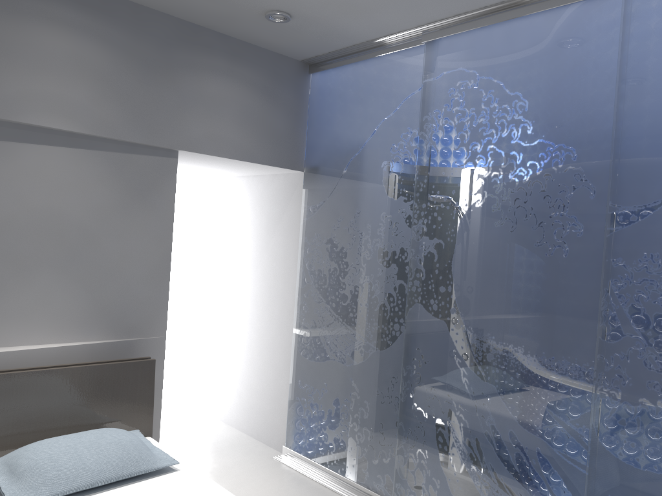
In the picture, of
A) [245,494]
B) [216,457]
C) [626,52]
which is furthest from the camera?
[216,457]

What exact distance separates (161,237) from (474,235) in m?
1.76

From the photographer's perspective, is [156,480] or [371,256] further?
[371,256]

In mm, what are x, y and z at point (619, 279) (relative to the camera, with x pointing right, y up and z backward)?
(1185, -132, -2359)

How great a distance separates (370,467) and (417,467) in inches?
15.2

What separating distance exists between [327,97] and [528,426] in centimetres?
237

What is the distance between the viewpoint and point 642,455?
2264 millimetres

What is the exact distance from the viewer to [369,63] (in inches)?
140

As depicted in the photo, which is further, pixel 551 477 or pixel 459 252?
pixel 459 252

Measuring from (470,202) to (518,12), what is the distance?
941mm

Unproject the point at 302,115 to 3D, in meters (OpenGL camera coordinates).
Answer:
(-0.20, 0.92, -3.98)

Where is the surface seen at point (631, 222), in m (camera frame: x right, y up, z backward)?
(1.22, 0.10, -2.33)

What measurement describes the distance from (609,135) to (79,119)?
253 cm

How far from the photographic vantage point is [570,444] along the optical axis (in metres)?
2.50

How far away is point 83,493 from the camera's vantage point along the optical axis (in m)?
2.36

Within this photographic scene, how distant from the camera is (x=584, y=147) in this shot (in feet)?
8.25

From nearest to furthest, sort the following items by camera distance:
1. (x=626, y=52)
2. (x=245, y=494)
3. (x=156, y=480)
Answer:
(x=626, y=52)
(x=156, y=480)
(x=245, y=494)

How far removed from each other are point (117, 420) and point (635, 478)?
2.42 meters

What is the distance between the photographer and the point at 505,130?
9.20 ft

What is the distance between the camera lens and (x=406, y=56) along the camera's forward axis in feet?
10.9

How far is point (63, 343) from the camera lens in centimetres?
299

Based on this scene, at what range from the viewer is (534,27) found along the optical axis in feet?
8.89

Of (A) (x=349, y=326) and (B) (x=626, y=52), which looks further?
(A) (x=349, y=326)
